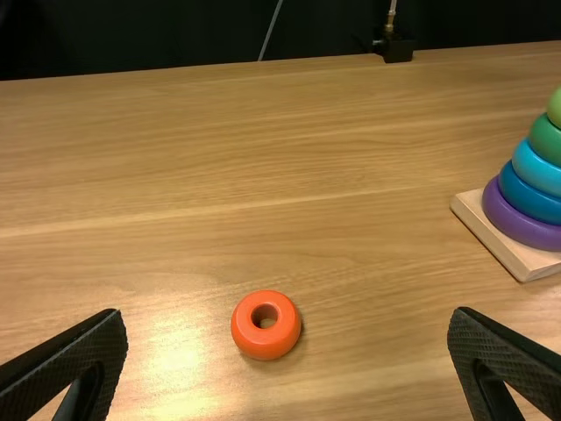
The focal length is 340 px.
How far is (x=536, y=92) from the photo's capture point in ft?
1.539

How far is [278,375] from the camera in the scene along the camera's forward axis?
0.666 ft

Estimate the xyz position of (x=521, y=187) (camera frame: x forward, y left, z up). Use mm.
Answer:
(236, -166, 15)

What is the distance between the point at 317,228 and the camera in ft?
0.953

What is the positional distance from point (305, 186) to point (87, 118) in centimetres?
31.0

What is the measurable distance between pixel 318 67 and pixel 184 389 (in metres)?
0.496

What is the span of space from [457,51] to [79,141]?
1.984 feet

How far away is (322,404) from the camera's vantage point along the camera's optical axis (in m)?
0.191

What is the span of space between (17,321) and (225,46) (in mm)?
529

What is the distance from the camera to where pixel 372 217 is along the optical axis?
11.76 inches

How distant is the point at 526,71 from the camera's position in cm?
51.9

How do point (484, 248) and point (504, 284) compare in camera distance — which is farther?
point (484, 248)

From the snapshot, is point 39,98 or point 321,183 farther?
point 39,98

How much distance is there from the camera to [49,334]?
22.5cm

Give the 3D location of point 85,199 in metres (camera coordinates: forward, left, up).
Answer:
(0.325, 0.189, 0.009)

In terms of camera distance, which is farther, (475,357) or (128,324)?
(128,324)

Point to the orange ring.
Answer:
(285, 341)

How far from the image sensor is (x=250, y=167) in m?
0.354
